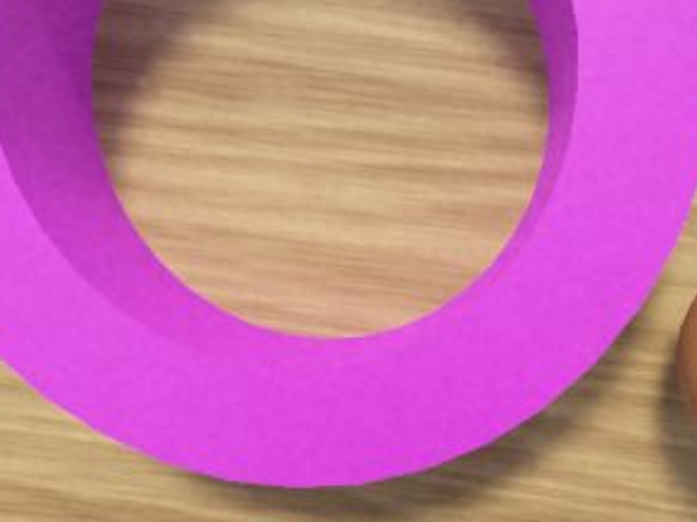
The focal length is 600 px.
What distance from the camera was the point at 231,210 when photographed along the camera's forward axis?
0.366 feet

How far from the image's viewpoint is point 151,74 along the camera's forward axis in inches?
4.42

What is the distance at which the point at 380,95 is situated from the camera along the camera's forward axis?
0.106 metres

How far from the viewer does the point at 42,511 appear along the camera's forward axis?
0.401ft

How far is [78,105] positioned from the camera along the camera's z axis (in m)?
0.111

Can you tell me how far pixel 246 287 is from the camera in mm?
112

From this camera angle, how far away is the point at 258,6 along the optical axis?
10.8 cm
